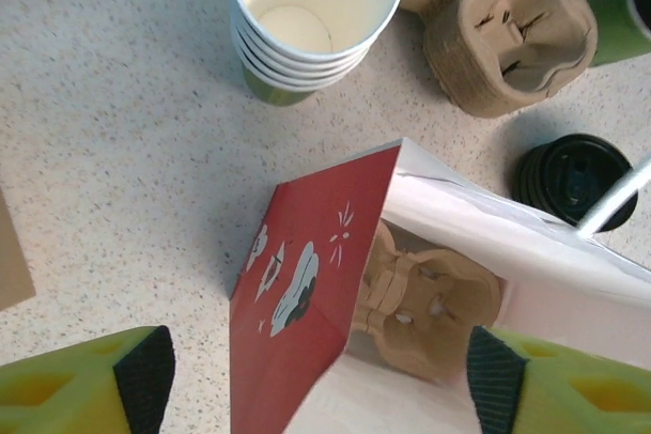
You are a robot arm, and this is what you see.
Sweeping right in the camera image, does the gripper travel toward or away from the green cup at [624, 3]?
Answer:
toward
Suppose the brown cup carrier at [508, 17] is dragged straight away from the green cup. Which way does it move in the camera's view, right or left?
Answer:
left
